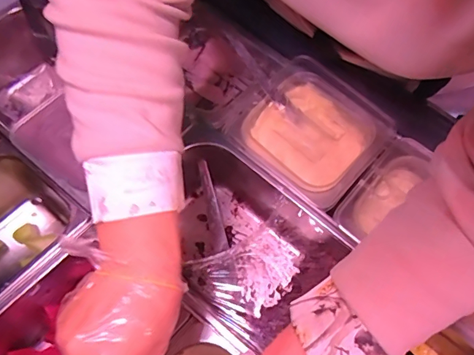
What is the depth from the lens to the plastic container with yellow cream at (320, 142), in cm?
57.9
